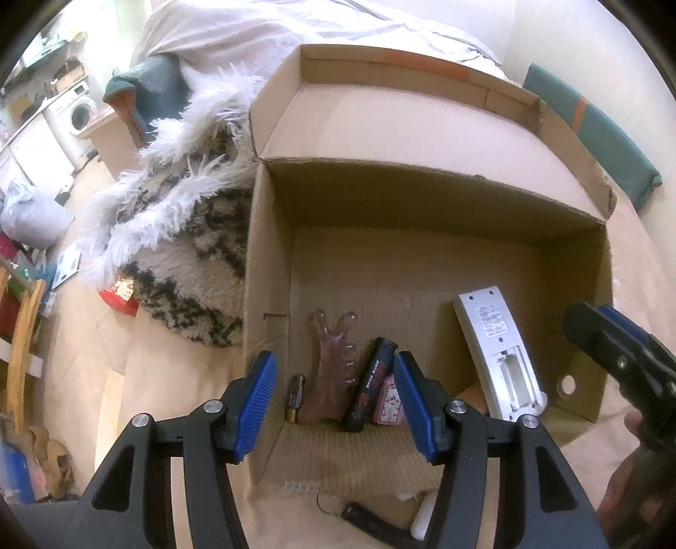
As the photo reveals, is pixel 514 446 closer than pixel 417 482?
Yes

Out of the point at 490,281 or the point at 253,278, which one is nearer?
the point at 253,278

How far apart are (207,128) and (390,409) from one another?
0.928 ft

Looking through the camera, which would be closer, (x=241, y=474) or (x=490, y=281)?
(x=241, y=474)

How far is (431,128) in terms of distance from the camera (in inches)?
6.04

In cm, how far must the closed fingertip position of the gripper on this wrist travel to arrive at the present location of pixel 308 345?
9.0

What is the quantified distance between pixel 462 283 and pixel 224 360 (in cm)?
23.3

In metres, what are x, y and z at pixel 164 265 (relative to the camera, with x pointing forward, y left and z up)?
(0.183, 0.143, 0.018)

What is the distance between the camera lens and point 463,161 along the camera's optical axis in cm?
13.1

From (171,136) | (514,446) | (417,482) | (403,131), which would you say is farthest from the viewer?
(171,136)

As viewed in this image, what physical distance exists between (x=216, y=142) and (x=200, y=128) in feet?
0.07

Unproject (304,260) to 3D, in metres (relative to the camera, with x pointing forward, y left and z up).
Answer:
(0.222, 0.027, 0.023)

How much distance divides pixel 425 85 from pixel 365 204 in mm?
178

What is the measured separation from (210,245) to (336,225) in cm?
10.7

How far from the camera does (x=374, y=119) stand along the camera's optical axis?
0.15m

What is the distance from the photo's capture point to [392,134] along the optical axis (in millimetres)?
141

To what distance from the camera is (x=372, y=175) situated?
0.439 ft

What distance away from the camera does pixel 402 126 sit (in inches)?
5.88

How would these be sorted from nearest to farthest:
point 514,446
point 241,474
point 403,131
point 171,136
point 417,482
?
point 514,446 → point 417,482 → point 403,131 → point 241,474 → point 171,136

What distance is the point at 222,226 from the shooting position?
0.605ft

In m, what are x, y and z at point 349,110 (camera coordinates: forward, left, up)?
(0.161, -0.010, 0.131)

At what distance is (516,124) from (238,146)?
29.6 cm

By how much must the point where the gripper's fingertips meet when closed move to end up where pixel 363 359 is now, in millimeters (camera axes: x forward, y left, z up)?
(83, -24, -26)

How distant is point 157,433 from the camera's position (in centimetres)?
6.0

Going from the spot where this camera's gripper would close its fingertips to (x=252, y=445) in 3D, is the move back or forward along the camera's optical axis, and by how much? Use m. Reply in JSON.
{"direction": "back", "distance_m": 0.058}

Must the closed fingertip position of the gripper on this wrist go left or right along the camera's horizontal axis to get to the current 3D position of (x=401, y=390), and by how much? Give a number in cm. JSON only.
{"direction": "right", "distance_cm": 2.8}

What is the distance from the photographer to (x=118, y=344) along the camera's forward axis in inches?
26.06
